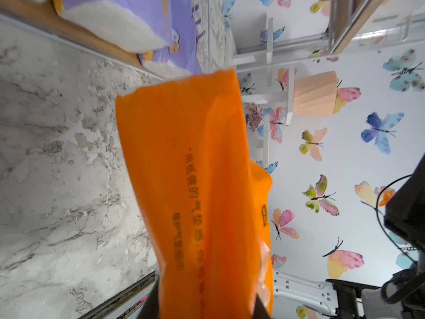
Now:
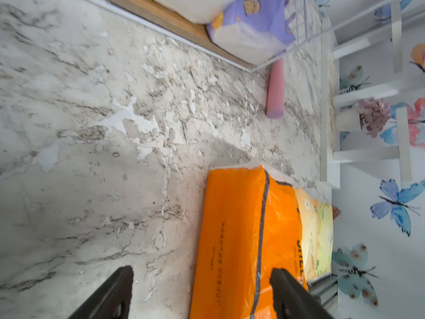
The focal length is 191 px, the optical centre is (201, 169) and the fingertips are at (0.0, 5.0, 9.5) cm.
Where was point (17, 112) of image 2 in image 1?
out of view
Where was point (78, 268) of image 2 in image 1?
[50, 249]
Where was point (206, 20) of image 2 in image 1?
[138, 51]
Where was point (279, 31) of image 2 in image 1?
[192, 67]
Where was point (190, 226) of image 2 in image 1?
[126, 208]
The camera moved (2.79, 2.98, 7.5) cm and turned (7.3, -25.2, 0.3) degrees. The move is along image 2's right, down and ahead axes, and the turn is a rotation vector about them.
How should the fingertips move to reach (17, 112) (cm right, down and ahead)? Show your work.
Same point in image 1: out of view, so can't triangulate
Depth by eye ≈ 10.3 cm
Right of the camera ≈ -10.0 cm
Down from the camera ≈ -2.9 cm
Offset = (right, down, depth) − fingertips = (-10.0, -2.9, 10.3) − (0.0, 5.0, 9.5) = (-10.0, -7.9, 0.8) cm
Would closing now pinch that exact spot? no
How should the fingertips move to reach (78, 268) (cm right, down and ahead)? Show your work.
Same point in image 1: (50, 249)
Lens distortion: small
Without the rotation = (50, 249) rotated by (-7.3, 25.2, -0.3) degrees = (152, 260)
Parallax in x = 152 − 78 = 74 px
Pixels from centre = 152 − 201 = -49 px
Depth = (focal length × move right − pixels from centre × move ahead) ÷ parallax = (191 × 2.79 − (-49) × 7.5) ÷ 74 = (532.89 − (-367.5)) ÷ 74 = 900.39 ÷ 74 = 12.2 cm
Right of the camera ≈ -7.9 cm
Down from the camera ≈ 6.0 cm
Offset = (right, down, depth) − fingertips = (-7.9, 6.0, 12.2) − (0.0, 5.0, 9.5) = (-7.9, 1.0, 2.7) cm
Would closing now pinch that exact spot? no
